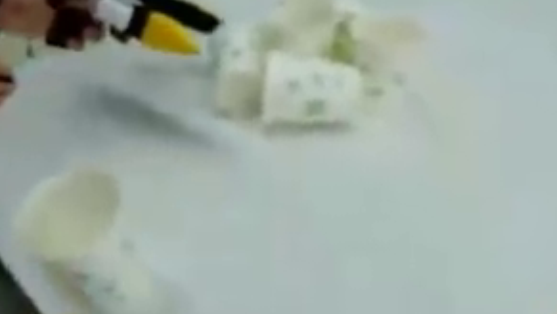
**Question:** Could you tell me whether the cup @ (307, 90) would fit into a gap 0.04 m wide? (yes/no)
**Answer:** no

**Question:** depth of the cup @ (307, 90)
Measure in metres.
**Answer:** 0.349 m

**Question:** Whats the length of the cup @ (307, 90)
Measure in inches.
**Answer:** 3.5 in

